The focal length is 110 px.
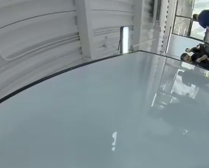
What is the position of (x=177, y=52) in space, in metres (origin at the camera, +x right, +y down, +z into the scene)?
(3.841, -1.951, 5.469)

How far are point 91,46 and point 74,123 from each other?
188.6 cm

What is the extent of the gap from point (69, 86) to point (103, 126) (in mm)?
176

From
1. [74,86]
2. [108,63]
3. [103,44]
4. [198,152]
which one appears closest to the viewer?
[198,152]

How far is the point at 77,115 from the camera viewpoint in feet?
0.624

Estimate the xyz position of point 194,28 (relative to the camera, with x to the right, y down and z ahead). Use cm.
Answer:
(448.4, -328.7, 482.0)

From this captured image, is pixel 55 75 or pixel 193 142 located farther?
pixel 55 75

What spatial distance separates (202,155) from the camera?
95mm

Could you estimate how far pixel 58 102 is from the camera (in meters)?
0.231

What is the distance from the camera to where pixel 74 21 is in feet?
5.647

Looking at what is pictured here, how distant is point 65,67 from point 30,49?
60.0cm

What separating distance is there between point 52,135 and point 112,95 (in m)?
0.146

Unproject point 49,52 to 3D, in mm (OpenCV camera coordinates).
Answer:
(-755, -458, 1545)

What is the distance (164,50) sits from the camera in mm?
5734

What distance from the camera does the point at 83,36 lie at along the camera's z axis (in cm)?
185.2

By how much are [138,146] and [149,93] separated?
154 millimetres

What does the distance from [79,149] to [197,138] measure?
0.181 meters

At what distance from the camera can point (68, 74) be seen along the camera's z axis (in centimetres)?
38.7

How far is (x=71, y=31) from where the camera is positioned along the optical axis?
1.728 metres

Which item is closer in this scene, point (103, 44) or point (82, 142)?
point (82, 142)

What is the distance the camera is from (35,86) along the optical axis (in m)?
0.317

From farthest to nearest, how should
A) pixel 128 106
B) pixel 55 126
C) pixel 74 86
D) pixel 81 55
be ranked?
pixel 81 55 → pixel 74 86 → pixel 128 106 → pixel 55 126

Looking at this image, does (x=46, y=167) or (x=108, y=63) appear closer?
(x=46, y=167)
